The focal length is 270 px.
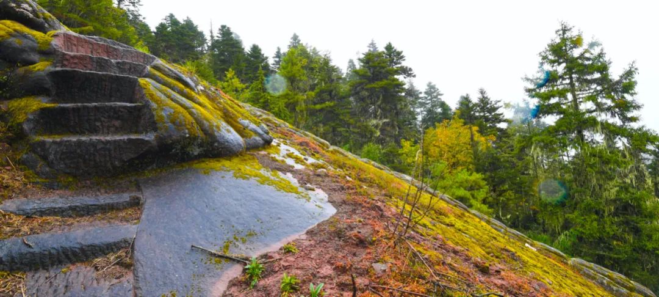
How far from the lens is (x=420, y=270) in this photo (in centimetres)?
284

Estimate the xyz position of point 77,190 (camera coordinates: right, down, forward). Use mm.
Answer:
(-3452, 580, 3736)

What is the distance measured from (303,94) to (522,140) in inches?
643

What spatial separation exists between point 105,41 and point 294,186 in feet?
17.9

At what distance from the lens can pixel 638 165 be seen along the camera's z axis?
13820mm

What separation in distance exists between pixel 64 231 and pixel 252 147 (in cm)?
350

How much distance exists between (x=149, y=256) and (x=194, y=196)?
1174 mm

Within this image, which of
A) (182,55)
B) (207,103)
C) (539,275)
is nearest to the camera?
(539,275)

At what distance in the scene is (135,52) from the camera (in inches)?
244

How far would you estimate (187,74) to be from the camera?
25.0 ft

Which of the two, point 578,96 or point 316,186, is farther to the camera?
point 578,96

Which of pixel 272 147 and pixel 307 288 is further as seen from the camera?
pixel 272 147

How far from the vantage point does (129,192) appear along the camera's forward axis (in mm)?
3920

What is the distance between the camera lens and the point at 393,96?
1143 inches

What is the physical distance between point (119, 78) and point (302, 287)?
484 centimetres

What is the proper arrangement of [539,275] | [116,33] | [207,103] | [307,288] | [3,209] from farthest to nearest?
1. [116,33]
2. [207,103]
3. [539,275]
4. [3,209]
5. [307,288]

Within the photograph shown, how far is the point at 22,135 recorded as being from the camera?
156 inches

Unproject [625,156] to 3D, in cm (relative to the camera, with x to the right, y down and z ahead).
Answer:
(1480, 38, 1364)

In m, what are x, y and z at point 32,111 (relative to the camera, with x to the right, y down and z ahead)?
(-4.38, -0.54, 4.03)

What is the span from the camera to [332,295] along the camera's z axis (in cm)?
239

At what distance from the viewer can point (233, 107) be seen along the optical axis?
738 centimetres

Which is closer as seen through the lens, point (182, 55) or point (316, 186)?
point (316, 186)

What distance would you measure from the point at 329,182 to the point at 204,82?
6.72 m
